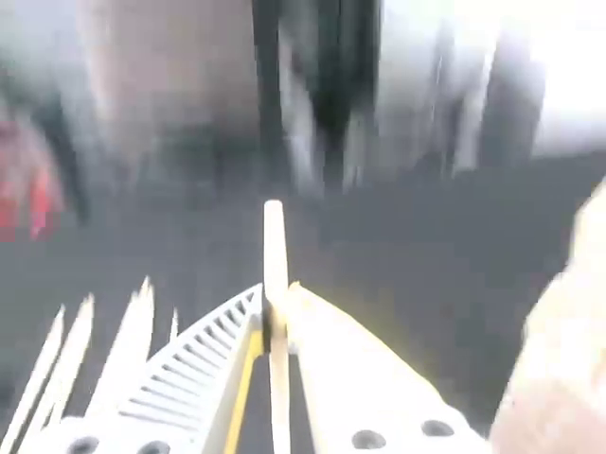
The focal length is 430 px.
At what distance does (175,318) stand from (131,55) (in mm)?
451

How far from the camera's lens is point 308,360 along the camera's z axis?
0.097 metres

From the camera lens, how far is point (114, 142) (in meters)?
0.743

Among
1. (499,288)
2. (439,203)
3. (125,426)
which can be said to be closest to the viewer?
(125,426)

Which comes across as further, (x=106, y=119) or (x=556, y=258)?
(x=106, y=119)

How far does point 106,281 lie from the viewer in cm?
45.2

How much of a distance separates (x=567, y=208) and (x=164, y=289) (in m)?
0.445

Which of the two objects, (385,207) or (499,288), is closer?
(499,288)

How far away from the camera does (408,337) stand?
0.369 meters

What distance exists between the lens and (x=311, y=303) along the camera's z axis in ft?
0.395

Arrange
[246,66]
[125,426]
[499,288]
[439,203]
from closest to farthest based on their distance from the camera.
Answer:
[125,426] < [499,288] < [439,203] < [246,66]

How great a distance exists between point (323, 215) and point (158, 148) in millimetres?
383

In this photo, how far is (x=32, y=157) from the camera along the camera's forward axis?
2.387ft

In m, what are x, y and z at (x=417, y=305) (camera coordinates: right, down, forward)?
(0.114, 0.078, 0.395)

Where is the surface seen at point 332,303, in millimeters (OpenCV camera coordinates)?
(38, 77, 404)

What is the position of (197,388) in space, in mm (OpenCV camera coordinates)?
(-19, 33, 86)

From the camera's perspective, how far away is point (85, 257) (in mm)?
484

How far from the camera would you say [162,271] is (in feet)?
1.496

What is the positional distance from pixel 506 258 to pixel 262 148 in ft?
1.537

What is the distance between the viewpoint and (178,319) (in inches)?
15.95

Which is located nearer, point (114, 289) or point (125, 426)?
point (125, 426)

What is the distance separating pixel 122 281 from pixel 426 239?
1.061 ft

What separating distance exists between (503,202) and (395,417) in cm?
48.1
